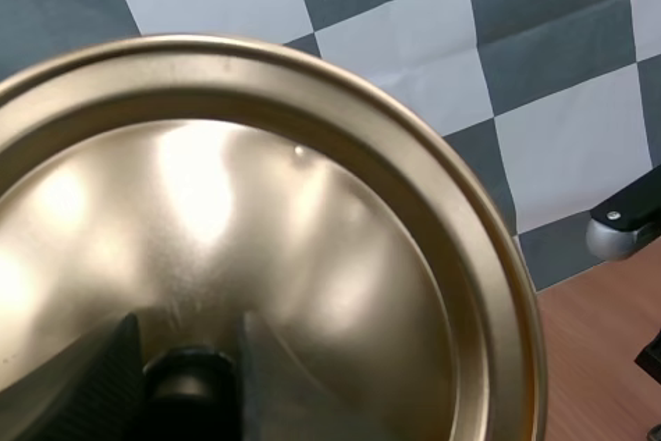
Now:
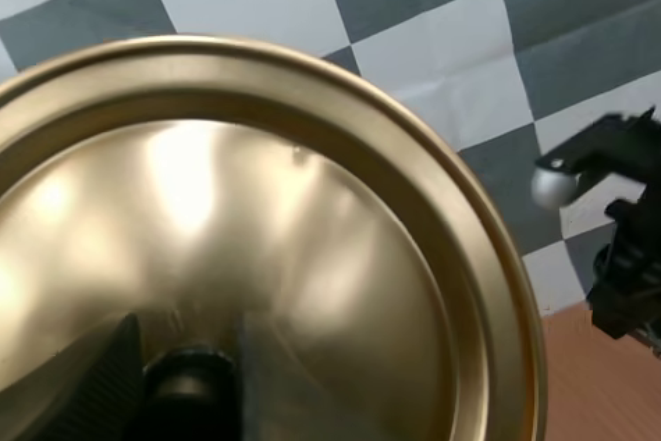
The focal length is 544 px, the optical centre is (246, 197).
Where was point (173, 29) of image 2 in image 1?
[127, 10]
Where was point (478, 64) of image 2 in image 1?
[441, 57]
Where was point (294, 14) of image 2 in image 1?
out of view
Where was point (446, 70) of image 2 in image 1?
[409, 61]
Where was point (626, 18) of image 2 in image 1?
[587, 16]
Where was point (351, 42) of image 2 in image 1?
[314, 29]
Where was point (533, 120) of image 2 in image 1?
[493, 115]
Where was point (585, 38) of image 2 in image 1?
[547, 34]
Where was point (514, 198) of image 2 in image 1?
hidden
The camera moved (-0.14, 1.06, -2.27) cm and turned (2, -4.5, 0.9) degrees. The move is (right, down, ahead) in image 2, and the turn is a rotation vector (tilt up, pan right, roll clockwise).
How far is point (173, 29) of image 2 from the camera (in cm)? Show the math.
Match in image 1: (127, 10)
Lens distortion: small
Without the rotation = (127, 10) rotated by (-2, 4.5, -0.9) degrees = (169, 35)
Shift in y = 35 - 29 = 6 px, too small to triangulate
Depth ≈ 53.7 cm
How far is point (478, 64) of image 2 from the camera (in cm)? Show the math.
Match in image 1: (441, 57)
Lens distortion: small
Without the rotation = (441, 57) rotated by (-2, 4.5, -0.9) degrees = (487, 70)
Shift in x = 487 - 478 = 9 px, too small to triangulate
Depth ≈ 56.5 cm
